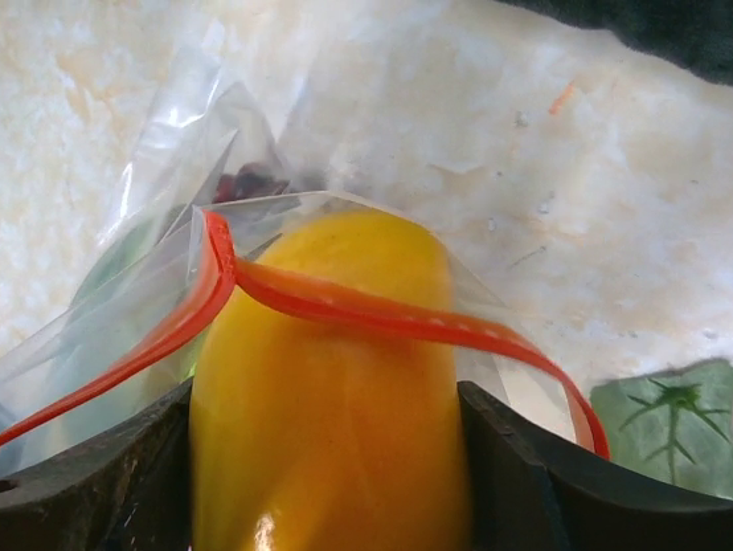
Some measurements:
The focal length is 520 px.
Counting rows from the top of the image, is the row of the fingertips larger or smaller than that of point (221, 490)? smaller
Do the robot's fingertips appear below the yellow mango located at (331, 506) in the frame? no
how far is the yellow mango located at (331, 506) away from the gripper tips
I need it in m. 0.053 m
